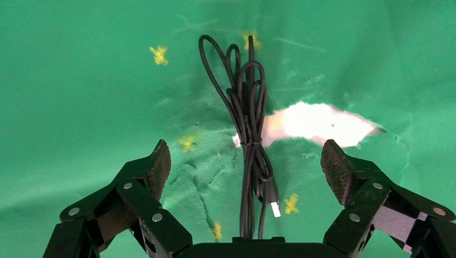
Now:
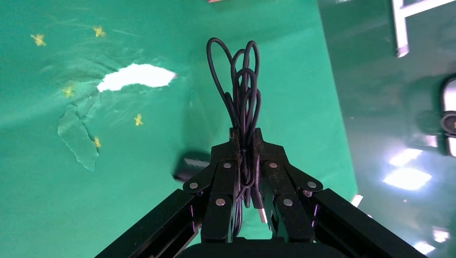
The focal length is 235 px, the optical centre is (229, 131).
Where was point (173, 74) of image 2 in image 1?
[373, 127]
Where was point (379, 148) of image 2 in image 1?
out of view
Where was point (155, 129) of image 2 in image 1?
[319, 225]
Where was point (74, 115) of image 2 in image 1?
[190, 183]
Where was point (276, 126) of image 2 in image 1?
out of view
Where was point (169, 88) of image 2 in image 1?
[359, 154]
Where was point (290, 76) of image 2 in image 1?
out of view
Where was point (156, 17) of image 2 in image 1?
[360, 13]
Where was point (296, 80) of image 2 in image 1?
out of view
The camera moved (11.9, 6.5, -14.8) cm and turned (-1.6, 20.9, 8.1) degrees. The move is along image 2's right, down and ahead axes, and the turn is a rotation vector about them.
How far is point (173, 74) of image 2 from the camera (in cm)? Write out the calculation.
Same point in image 1: (373, 127)
Lens distortion: small
Without the rotation = (373, 127) rotated by (1.6, -20.9, -8.1) degrees = (271, 109)
Parallax in x = 271 − 173 = 98 px
Pixels from centre = 271 − 229 = 42 px
Depth = (focal length × move right − pixels from centre × move ahead) / parallax = (235 × 11.9 − 42 × (-14.8)) / 98 = (2796.5 − (-621.6)) / 98 = 3418.1 / 98 = 34.9 cm
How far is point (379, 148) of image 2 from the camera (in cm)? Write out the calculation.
Same point in image 1: out of view, so can't triangulate
Depth by eye ≈ 48.7 cm
